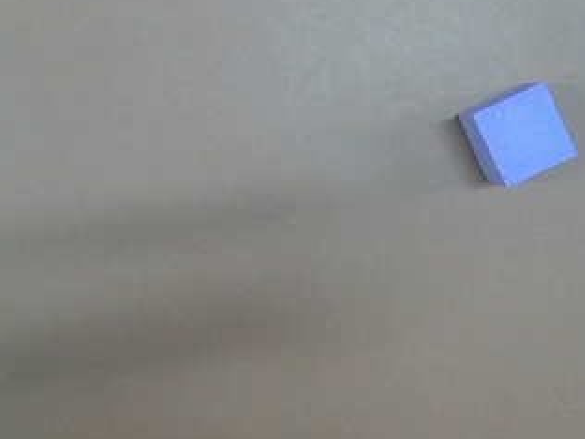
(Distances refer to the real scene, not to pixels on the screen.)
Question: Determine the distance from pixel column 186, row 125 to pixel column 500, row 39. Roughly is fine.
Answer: roughly 0.27 m

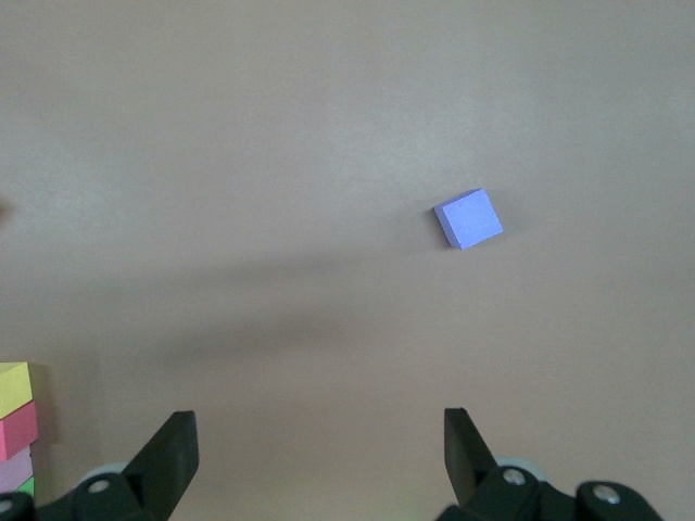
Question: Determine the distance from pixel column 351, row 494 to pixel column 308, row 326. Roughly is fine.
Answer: roughly 0.28 m

